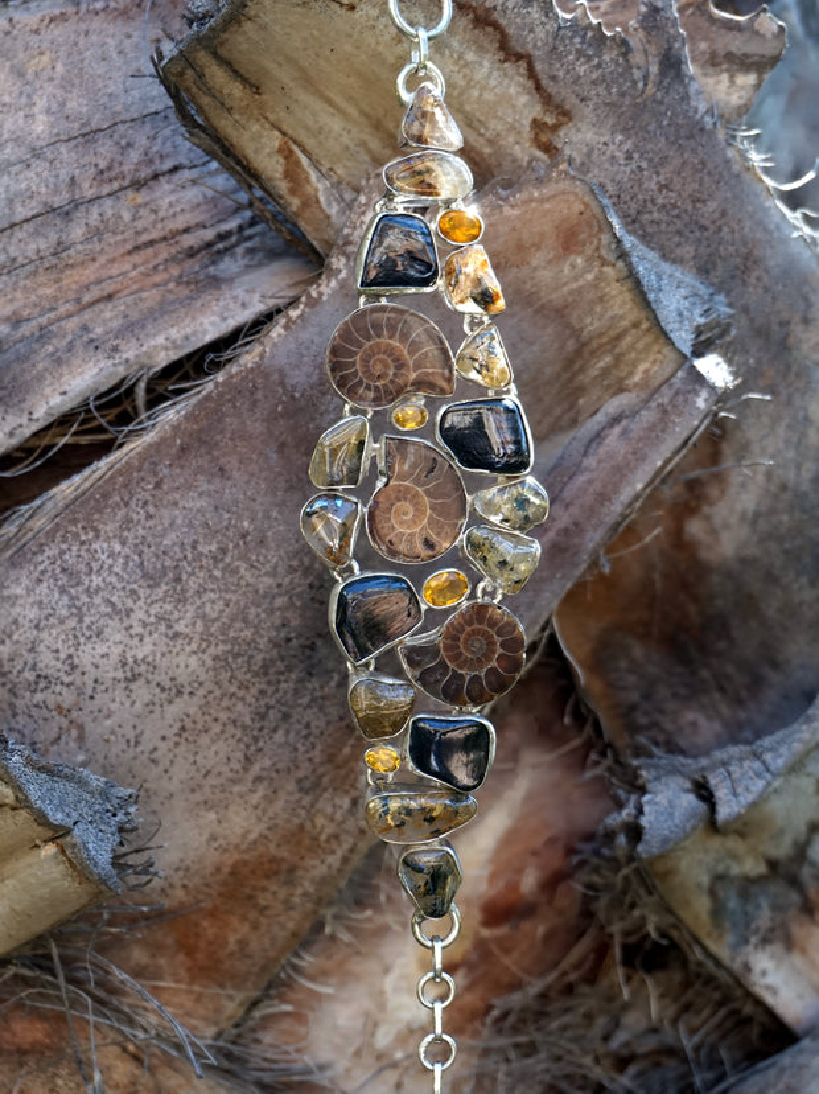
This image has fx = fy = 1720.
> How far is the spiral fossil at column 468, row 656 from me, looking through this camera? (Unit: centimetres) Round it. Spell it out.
thirty-three centimetres
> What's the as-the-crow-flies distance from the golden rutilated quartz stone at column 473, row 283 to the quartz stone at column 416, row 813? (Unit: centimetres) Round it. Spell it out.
ten centimetres
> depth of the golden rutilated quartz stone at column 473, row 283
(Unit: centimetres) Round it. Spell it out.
thirty-two centimetres
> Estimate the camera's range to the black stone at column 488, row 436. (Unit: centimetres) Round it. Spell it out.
thirty-two centimetres
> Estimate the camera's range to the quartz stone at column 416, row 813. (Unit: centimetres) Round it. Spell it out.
thirty-three centimetres
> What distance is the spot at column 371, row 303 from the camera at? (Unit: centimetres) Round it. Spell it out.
thirty-two centimetres
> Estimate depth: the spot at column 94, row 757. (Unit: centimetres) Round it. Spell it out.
thirty-three centimetres
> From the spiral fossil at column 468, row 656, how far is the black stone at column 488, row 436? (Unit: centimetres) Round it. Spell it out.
four centimetres
